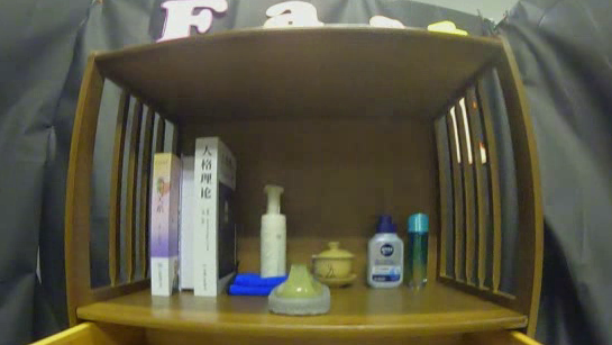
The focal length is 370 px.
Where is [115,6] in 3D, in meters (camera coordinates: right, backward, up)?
(-0.793, -1.318, 0.907)

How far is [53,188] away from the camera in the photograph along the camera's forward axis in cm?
89.9

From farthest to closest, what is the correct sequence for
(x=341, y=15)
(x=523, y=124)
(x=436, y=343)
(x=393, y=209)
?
(x=341, y=15) → (x=393, y=209) → (x=436, y=343) → (x=523, y=124)

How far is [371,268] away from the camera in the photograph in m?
0.594

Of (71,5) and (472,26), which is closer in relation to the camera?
(71,5)

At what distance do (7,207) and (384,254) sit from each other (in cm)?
94.0

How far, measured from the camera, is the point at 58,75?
103.5 centimetres

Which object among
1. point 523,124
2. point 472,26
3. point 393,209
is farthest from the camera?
point 472,26

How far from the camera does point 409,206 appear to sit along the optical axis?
0.706m

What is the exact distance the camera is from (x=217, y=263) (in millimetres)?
510

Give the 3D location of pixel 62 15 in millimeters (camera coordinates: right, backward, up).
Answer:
(-903, -1085, 787)

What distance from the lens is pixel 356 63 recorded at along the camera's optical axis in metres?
0.505

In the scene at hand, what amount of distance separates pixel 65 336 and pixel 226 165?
391 mm

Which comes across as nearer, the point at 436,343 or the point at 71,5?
the point at 436,343

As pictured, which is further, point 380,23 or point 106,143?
point 380,23

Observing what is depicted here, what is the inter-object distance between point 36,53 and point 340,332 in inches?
51.58

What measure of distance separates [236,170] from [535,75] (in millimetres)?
1375

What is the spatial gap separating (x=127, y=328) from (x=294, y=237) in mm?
367

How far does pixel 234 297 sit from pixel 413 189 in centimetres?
42.6

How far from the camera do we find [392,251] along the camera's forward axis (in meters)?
0.594

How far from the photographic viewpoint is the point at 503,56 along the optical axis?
1.367 feet

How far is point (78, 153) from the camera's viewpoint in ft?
1.295

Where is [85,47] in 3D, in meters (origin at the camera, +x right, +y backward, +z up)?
(-0.797, -1.148, 0.599)
